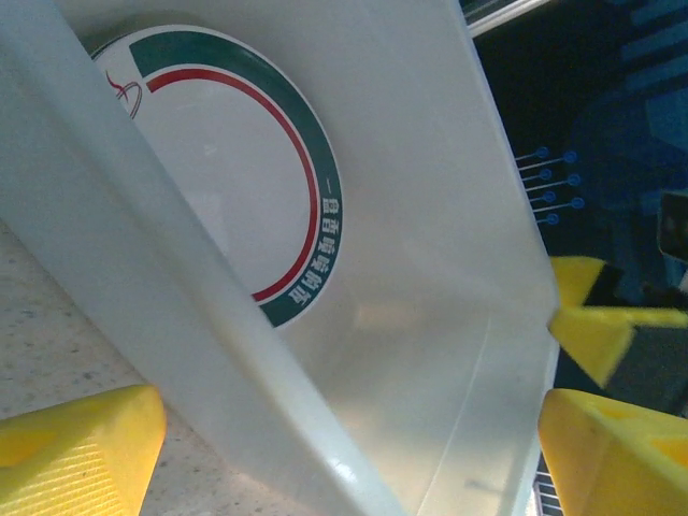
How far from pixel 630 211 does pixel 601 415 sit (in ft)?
2.15

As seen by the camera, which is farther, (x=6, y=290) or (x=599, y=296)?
(x=599, y=296)

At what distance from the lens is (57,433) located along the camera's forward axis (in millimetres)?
69

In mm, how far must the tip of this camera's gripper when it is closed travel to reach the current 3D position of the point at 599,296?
293

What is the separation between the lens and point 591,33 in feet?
2.02

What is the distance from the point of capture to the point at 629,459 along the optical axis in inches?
2.56

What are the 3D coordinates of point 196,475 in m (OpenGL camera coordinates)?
(-0.097, -0.143, -0.272)

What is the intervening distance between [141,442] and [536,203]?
2.353 ft

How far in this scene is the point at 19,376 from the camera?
0.690 feet

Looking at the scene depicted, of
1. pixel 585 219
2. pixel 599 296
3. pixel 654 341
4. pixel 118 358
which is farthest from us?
pixel 585 219

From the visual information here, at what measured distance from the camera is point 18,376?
210 mm

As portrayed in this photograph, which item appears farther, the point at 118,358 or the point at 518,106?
the point at 518,106

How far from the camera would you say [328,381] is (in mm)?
344

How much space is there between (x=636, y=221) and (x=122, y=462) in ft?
2.32

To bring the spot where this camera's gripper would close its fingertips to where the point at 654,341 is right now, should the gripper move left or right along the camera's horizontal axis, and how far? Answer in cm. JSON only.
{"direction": "right", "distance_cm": 15.1}

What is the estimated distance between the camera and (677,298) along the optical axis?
0.25 metres

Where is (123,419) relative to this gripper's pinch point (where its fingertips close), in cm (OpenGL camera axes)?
(-4.3, 0.3, 1.4)

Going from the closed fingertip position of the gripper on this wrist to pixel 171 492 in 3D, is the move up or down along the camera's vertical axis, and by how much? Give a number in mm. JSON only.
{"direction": "down", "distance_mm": 113}

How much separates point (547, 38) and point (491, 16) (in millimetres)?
97

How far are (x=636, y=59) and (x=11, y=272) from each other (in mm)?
749

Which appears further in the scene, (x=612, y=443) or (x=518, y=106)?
(x=518, y=106)

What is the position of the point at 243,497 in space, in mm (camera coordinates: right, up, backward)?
(-72, -171, -296)

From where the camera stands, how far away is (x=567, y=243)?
2.188ft

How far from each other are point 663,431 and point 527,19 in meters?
0.77

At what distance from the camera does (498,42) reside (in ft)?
2.32

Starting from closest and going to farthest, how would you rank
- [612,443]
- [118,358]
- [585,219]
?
1. [612,443]
2. [118,358]
3. [585,219]

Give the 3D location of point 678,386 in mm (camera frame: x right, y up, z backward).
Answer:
(167, -64, -206)
